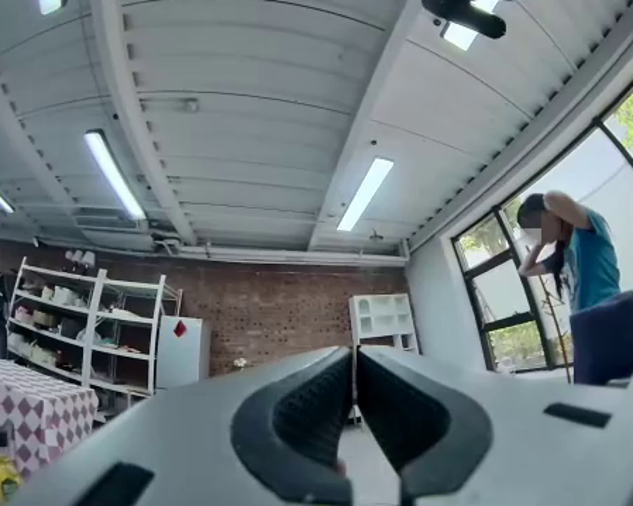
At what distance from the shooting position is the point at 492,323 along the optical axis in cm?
234.5

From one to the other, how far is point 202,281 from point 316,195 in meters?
2.234

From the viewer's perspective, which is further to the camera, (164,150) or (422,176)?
(422,176)

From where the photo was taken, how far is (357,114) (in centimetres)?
143.8

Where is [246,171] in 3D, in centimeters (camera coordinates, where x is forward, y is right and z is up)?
(222.2, -79.0, 88.2)

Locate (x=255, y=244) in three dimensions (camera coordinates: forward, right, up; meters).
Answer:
(3.664, -1.047, 0.140)

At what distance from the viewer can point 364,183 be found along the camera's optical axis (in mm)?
1920

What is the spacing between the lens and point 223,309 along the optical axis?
10.276ft

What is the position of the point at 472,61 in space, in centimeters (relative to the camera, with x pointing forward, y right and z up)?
(100.2, 116.4, 151.5)

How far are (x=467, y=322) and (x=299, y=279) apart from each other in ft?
8.844

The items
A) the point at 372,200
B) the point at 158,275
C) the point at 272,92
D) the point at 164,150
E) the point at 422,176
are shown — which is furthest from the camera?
the point at 158,275

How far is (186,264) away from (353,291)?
2.792 metres

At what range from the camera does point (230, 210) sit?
2830 mm

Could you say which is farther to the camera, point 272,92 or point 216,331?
point 216,331

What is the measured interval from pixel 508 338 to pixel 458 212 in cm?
195.7

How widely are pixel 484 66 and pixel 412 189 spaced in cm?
163.0

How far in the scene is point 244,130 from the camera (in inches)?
69.52

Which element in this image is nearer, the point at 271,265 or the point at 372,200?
the point at 372,200

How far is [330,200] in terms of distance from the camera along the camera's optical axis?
2.413 metres

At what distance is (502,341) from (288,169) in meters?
3.627

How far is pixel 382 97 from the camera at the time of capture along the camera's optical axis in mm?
1446

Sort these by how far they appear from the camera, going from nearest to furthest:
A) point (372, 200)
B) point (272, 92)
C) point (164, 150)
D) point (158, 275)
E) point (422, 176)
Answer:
point (272, 92) → point (164, 150) → point (422, 176) → point (372, 200) → point (158, 275)

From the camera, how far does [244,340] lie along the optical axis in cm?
301.8
